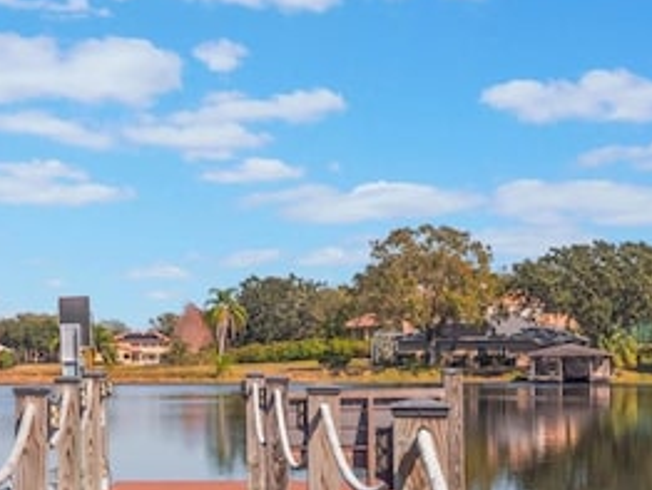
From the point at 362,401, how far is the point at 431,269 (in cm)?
6144

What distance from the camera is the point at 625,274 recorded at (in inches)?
3241

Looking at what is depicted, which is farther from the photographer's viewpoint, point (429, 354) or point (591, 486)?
point (429, 354)

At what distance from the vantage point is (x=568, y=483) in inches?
862

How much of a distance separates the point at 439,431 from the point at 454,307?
68029 millimetres

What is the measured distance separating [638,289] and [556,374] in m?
14.2

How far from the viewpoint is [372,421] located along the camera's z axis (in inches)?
427

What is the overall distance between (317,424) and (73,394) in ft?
10.1

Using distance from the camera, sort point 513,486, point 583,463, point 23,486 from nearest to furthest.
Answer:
point 23,486
point 513,486
point 583,463

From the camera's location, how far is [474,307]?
234 ft

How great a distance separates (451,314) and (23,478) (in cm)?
6980

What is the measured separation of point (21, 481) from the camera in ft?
19.8

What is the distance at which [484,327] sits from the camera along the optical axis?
3097 inches

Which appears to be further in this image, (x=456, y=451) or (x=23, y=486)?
(x=456, y=451)

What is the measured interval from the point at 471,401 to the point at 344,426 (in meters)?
40.2

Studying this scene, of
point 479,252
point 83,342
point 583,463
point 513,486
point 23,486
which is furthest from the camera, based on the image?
point 479,252

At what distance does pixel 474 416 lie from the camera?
4135cm

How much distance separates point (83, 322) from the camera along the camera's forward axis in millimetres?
16835

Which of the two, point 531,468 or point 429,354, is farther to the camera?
point 429,354

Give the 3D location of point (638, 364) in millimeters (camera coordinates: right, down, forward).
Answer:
(19413, 7614, 77061)

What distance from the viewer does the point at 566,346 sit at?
66.9m

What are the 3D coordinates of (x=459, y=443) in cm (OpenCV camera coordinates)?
(132, 200, 1202)

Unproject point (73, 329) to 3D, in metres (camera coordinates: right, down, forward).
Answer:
(-3.45, 1.15, 15.97)
